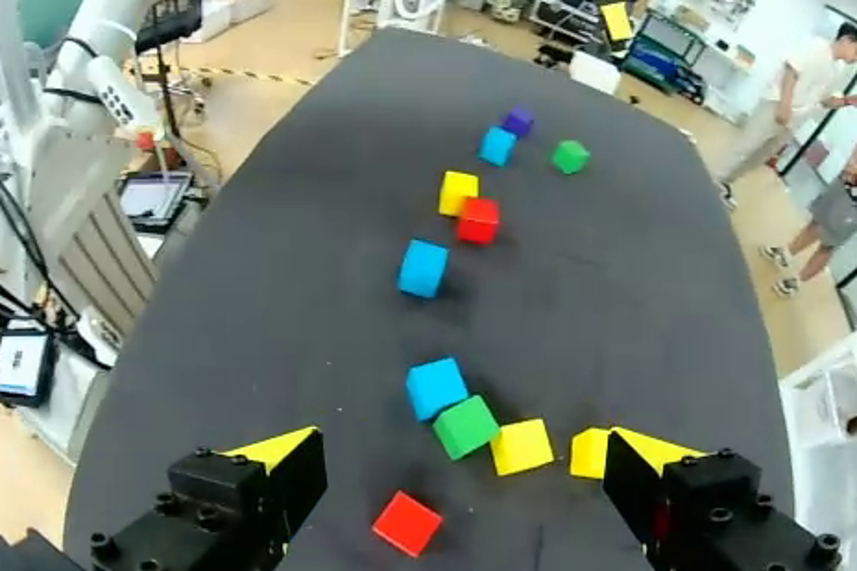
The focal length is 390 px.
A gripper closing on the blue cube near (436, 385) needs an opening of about 0.036 m.
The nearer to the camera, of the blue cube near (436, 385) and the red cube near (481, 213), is the blue cube.
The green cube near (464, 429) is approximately 0.035 m in width.
